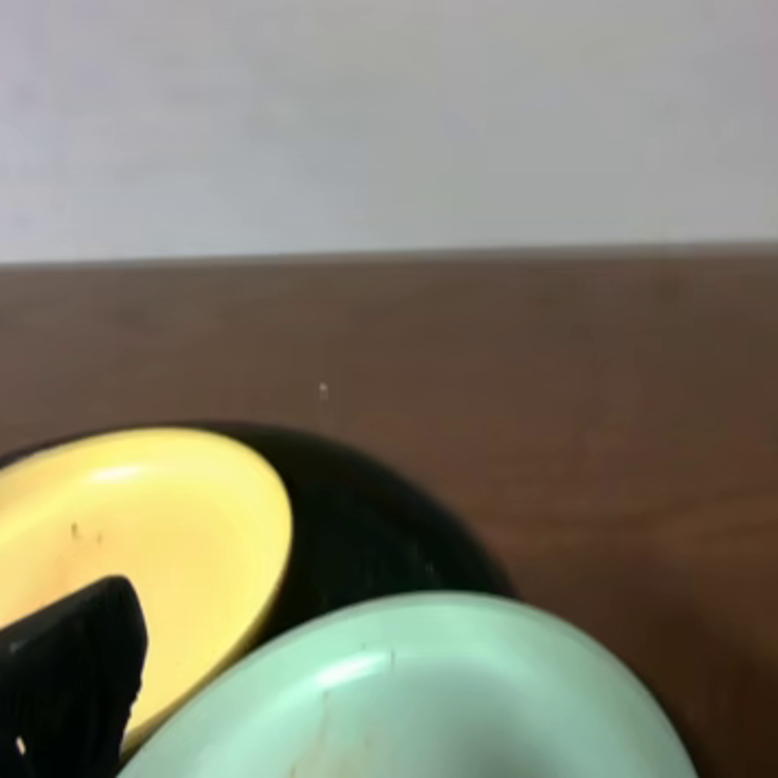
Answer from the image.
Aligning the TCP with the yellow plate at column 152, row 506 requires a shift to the left.
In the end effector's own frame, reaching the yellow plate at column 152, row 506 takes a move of 16.2 cm to the left, 12.5 cm down and 21.4 cm forward.
